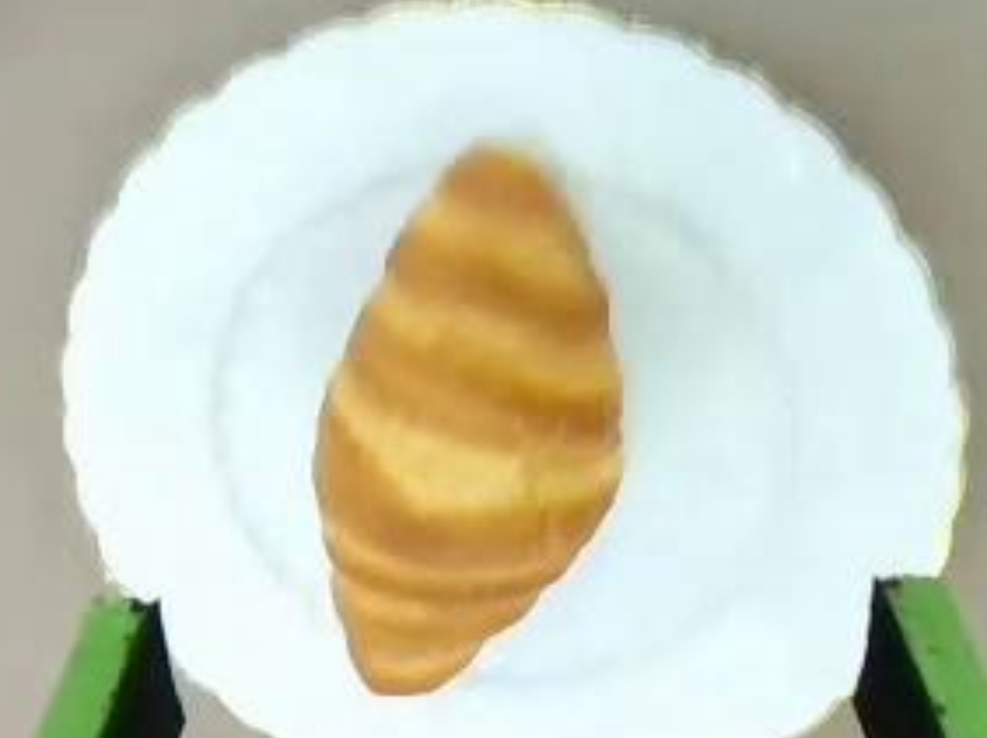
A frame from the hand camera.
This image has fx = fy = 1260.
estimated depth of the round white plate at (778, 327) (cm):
28.2
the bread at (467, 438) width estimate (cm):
6.5
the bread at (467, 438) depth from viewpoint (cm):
26.2
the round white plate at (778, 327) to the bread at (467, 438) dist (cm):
7.7
